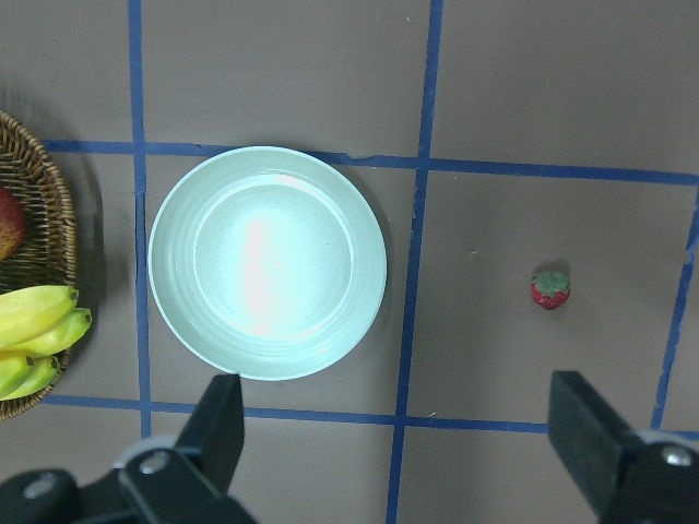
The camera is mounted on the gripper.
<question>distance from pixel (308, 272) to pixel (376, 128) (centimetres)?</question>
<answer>~13.4 centimetres</answer>
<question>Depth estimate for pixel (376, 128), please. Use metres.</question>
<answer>~0.422 metres</answer>
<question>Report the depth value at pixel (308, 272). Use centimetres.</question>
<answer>~44.2 centimetres</answer>
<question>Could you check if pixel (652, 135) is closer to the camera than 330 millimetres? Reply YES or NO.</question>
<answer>NO</answer>
